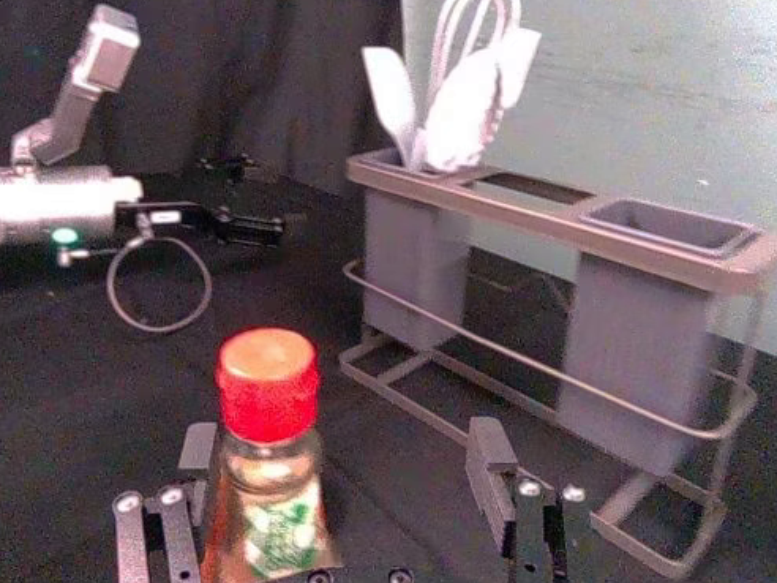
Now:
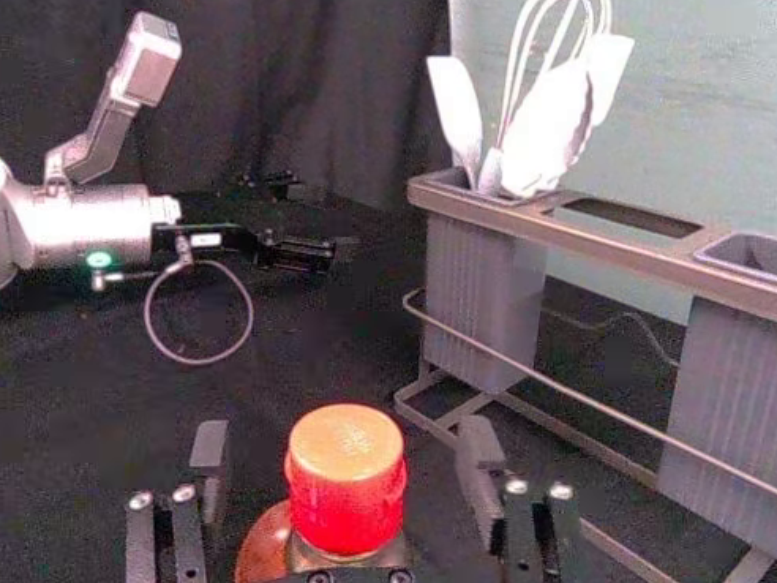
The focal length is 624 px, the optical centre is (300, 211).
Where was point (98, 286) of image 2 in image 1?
[64, 262]
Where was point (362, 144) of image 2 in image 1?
[320, 133]
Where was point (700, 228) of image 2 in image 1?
[593, 196]
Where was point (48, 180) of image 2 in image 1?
[15, 161]
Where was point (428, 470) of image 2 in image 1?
[367, 419]
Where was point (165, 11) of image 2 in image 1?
[124, 4]
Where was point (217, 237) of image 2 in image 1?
[176, 215]
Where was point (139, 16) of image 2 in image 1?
[99, 8]
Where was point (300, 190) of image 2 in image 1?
[255, 172]
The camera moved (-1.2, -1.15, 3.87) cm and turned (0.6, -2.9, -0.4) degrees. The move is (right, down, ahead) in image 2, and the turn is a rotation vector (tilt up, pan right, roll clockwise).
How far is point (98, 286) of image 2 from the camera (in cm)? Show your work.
Match in image 1: (64, 262)
Lens distortion: small
Without the rotation = (64, 262) rotated by (-0.6, 2.9, 0.4) degrees = (99, 266)
Parallax in y = 266 - 286 = -20 px
Pixels from centre = 266 - 211 = 55 px
Depth = (focal length · move down - pixels from centre · move ahead) / parallax = (624 · (-1.15) - 55 · 3.87) / (-20) = (-717.6 - 212.85) / (-20) = -930.45 / (-20) = 46.5 cm
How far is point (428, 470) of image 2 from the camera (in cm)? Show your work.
Match in image 1: (367, 419)
Lens distortion: small
Without the rotation = (367, 419) rotated by (-0.6, 2.9, 0.4) degrees = (398, 428)
Parallax in y = 428 - 470 = -42 px
Pixels from centre = 428 - 211 = 217 px
Depth = (focal length · move down - pixels from centre · move ahead) / parallax = (624 · (-1.15) - 217 · 3.87) / (-42) = (-717.6 - 839.79) / (-42) = -1557.39 / (-42) = 37.1 cm
